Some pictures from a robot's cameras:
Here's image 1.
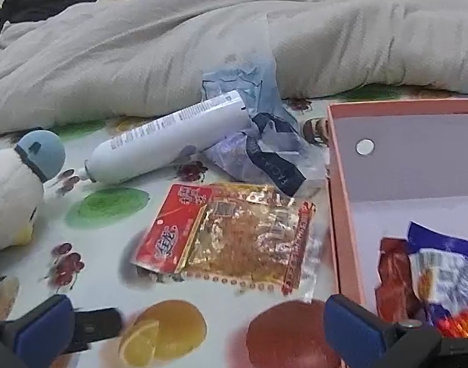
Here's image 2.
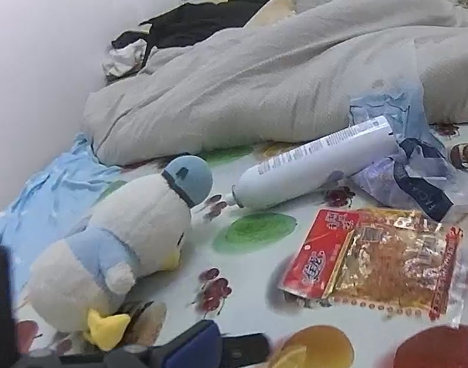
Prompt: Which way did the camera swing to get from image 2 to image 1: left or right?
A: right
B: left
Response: A

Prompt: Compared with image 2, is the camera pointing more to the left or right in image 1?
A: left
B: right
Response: B

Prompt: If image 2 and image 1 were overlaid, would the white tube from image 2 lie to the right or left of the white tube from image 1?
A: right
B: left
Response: A

